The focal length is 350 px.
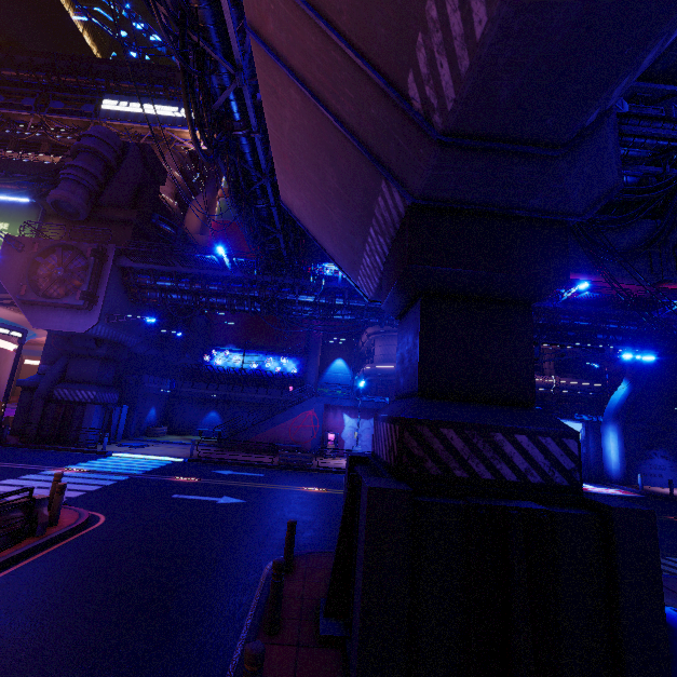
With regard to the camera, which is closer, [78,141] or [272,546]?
[272,546]

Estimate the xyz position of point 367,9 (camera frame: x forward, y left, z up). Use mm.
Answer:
(4297, -367, 4116)

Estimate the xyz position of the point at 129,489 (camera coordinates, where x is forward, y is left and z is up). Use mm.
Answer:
(14137, 8565, -6180)

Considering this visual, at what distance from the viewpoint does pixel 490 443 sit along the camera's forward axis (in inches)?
217

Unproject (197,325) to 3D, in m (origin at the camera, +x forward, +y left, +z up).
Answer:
(38.99, 15.97, 1.48)

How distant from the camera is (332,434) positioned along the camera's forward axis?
2834 centimetres

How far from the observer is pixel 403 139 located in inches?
210

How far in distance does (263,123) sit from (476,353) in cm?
1542

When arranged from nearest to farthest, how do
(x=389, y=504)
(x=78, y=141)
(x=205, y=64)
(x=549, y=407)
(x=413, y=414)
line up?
(x=389, y=504) → (x=413, y=414) → (x=205, y=64) → (x=78, y=141) → (x=549, y=407)

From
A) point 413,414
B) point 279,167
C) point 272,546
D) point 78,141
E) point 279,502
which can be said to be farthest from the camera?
point 78,141

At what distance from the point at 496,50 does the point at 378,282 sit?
6.67m

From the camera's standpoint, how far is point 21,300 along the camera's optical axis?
21437 mm

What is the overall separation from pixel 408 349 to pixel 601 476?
32092 mm

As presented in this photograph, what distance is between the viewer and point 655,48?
359cm

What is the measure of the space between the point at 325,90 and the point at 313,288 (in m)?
18.5

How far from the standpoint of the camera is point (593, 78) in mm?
3743

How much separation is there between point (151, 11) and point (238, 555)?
13.3 m

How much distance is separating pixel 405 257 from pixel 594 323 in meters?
25.5

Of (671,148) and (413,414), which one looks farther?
(671,148)

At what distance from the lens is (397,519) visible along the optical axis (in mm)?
4621

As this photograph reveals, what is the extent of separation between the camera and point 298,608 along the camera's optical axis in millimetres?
6492

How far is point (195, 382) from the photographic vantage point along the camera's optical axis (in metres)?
35.0

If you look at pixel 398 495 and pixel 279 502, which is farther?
pixel 279 502
